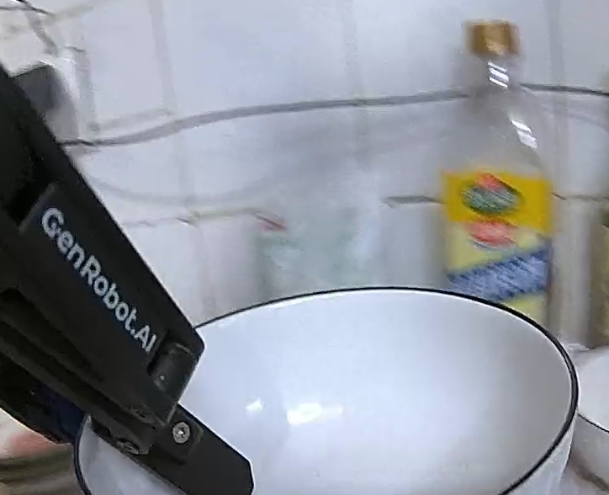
Operator: Which of the spot at (468, 213) and the spot at (574, 284) is the camera farther from?
A. the spot at (574, 284)
B. the spot at (468, 213)
Robot: A
Operator: I'm trying to figure out if the spot at (94, 330) or the spot at (473, 18) is closer to the camera. Which?
A. the spot at (473, 18)
B. the spot at (94, 330)
Robot: B
Operator: How far does the spot at (552, 137) lie from the point of view of this shot?
A. 451 mm
B. 876 mm
Robot: A
Operator: In this photo, does the spot at (546, 114) lie less than 210 mm from the point the shot was taken from?
A. No
B. Yes
Robot: A
Operator: Quick one: depth of the spot at (219, 135)?
A. 299 mm
B. 102 mm
C. 510 mm
D. 175 mm
Robot: C
Operator: Determine the distance from the spot at (574, 284) to the spot at (94, 330).
A. 261 mm
B. 804 mm
C. 458 mm
Robot: C
Operator: Say how far the spot at (473, 18) is from the spot at (219, 135).
A. 117 mm
B. 221 mm
Robot: B
Operator: Any idea how far the spot at (468, 213) is from the spot at (552, 137)?
A. 426 mm
B. 109 mm
C. 216 mm
D. 840 mm
Robot: B
